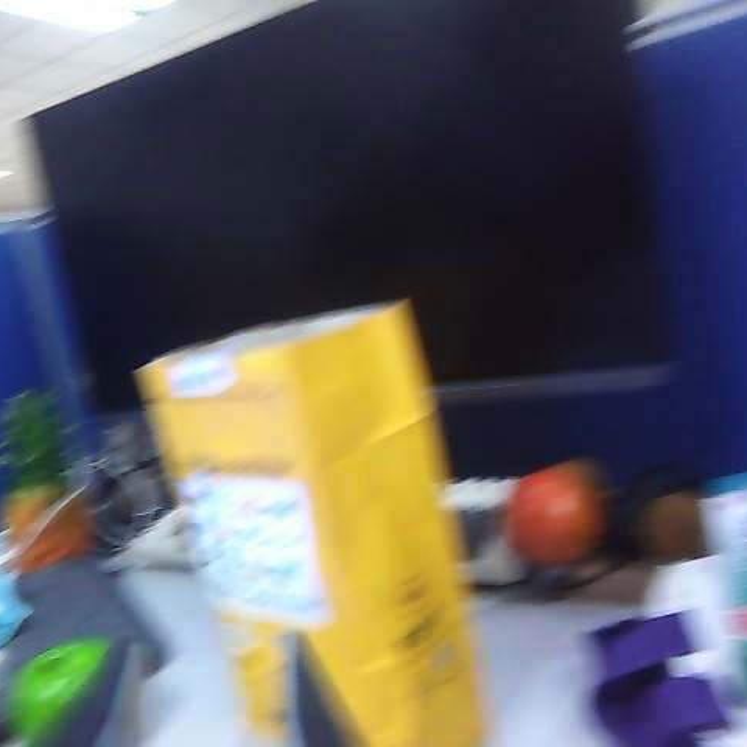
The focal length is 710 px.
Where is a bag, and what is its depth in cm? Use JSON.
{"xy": [318, 515], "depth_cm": 38.4}
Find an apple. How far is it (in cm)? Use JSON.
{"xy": [61, 685], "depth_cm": 50.0}
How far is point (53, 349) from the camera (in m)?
1.055
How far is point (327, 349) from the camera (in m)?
0.390
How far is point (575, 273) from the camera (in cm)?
56.3
